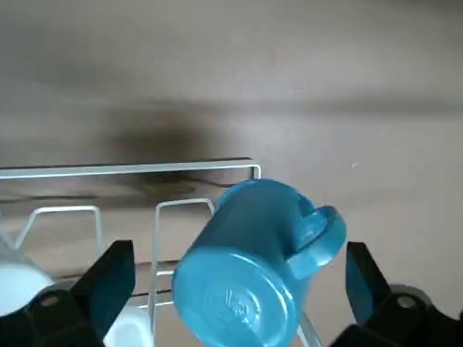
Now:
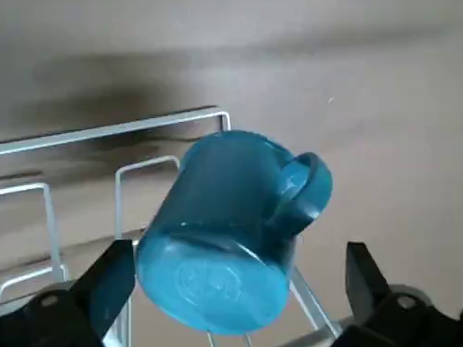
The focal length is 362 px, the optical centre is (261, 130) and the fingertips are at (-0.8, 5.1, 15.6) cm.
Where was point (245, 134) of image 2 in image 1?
[275, 183]
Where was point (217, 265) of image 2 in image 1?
[240, 292]
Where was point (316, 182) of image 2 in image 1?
[332, 232]
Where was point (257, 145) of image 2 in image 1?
[285, 194]
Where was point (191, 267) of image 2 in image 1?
[218, 291]
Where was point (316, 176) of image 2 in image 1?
[333, 226]
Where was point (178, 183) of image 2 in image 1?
[211, 221]
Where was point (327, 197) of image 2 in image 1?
[341, 245]
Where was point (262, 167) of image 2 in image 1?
[287, 214]
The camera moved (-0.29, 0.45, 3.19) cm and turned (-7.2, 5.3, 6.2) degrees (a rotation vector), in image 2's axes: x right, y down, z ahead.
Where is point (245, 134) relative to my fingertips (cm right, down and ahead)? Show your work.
Same point in image 1: (275, 183)
Lens distortion: small
Without the rotation = (275, 183) rotated by (7.2, -5.3, -6.2) degrees = (245, 137)
Shift in y = 137 - 134 = 3 px, too small to triangulate
Estimated depth: about 18.4 cm
Right of the camera = (x - centre x) * depth / focal length = (245 - 261) * 18.4 / 362 = -0.8 cm
Down from the camera = (y - centre y) * depth / focal length = (134 - 130) * 18.4 / 362 = 0.2 cm
Offset = (right, down, depth) - fingertips = (-0.8, 0.2, 18.4) - (-0.8, 5.1, 15.6) = (0.0, -4.9, 2.8) cm
Between the fingers? no
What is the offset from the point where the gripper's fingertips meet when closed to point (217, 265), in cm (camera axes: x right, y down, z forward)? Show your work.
Same point in image 1: (240, 292)
Lens distortion: small, but the parallax is too slight for a reliable depth
Estimated depth: about 13.6 cm
Right of the camera = (x - centre x) * depth / focal length = (217 - 261) * 13.6 / 362 = -1.7 cm
Down from the camera = (y - centre y) * depth / focal length = (265 - 130) * 13.6 / 362 = 5.1 cm
Offset = (right, down, depth) - fingertips = (-1.7, 5.1, 13.6) - (-0.8, 5.1, 15.6) = (-0.9, 0.0, -2.0) cm
Between the fingers? yes
